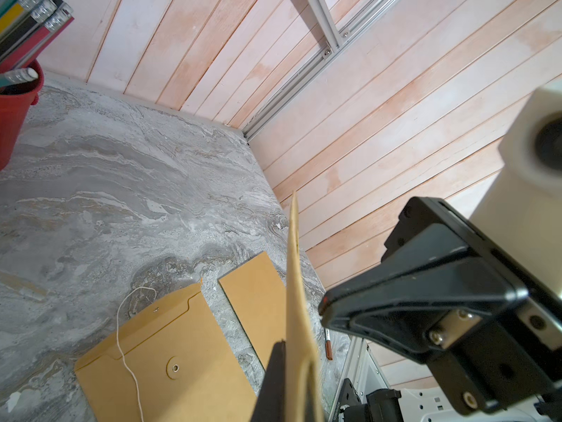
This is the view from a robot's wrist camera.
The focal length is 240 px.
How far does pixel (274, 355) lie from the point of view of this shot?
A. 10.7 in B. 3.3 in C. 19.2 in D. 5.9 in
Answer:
B. 3.3 in
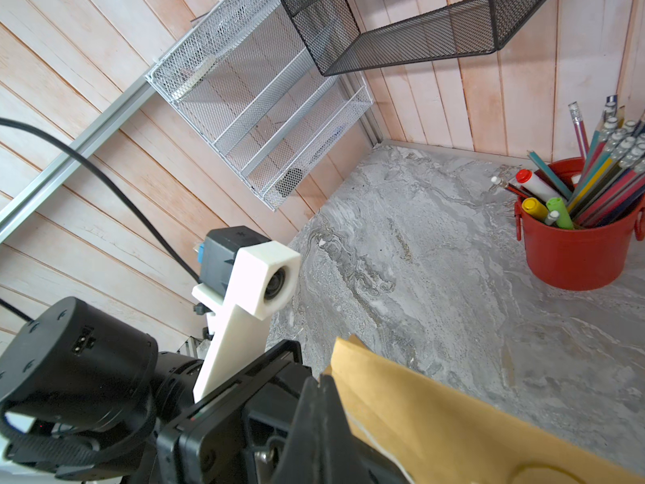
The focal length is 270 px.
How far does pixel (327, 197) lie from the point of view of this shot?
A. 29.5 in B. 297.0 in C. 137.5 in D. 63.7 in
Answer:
A. 29.5 in
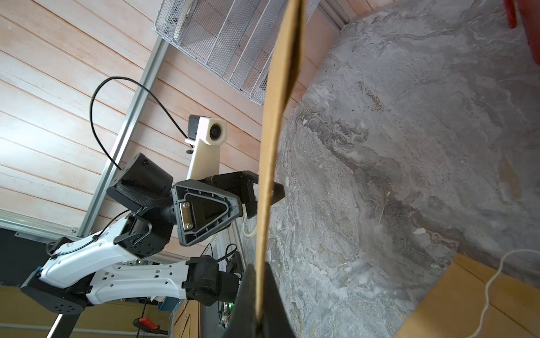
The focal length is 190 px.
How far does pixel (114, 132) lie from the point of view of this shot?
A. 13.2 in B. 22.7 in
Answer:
B. 22.7 in
